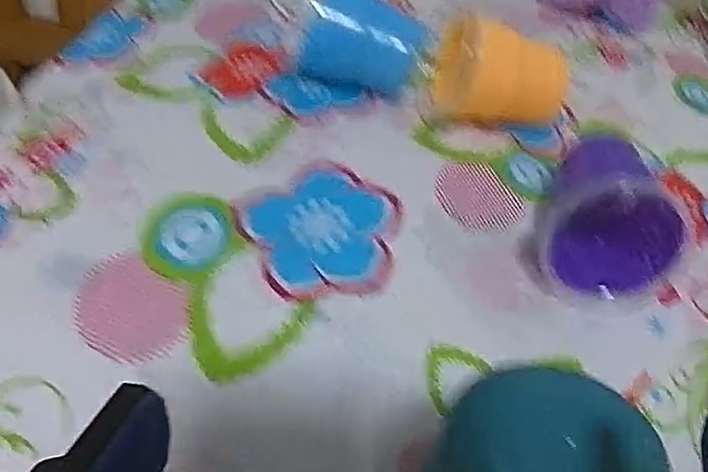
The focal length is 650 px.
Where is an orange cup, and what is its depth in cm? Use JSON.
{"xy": [499, 83], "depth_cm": 38.3}
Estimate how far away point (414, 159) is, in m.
0.385
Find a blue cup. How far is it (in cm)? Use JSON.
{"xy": [361, 46], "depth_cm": 39.0}
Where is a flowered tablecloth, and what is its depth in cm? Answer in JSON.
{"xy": [319, 314], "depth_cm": 29.5}
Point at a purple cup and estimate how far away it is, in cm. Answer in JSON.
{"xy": [609, 230], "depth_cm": 35.3}
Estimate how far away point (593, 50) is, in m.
0.533
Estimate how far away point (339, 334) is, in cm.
29.0
